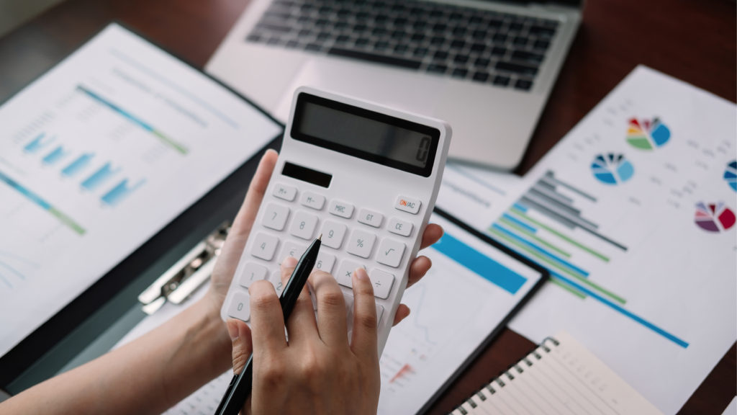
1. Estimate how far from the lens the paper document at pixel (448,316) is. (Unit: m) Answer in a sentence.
From where the picture was taken, the paper document at pixel (448,316) is about 0.688 metres away.
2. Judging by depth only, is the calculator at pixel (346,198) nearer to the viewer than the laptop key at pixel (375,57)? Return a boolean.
true
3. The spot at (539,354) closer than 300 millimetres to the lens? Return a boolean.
false
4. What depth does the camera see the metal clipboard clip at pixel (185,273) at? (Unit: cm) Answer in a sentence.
Looking through the camera, the metal clipboard clip at pixel (185,273) is about 73.1 centimetres away.
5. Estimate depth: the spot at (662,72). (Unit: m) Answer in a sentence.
Looking through the camera, the spot at (662,72) is about 0.808 metres away.
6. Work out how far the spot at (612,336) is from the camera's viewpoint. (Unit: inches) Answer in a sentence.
From the lens, the spot at (612,336) is about 26.2 inches away.
